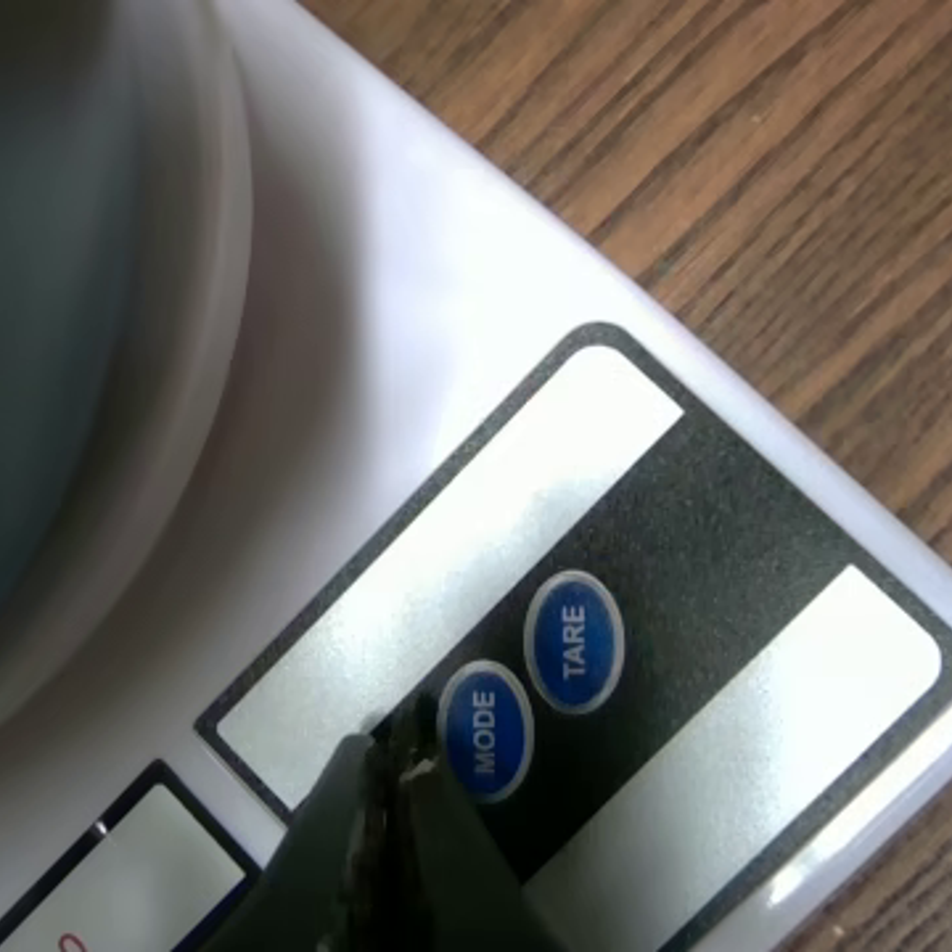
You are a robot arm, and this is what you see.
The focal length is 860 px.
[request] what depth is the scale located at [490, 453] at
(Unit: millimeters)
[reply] 99 millimeters
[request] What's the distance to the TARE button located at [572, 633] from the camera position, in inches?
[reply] 4 inches
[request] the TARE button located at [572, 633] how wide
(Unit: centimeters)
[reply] 1 centimeter
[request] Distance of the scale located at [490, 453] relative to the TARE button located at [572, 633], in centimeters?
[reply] 2 centimeters
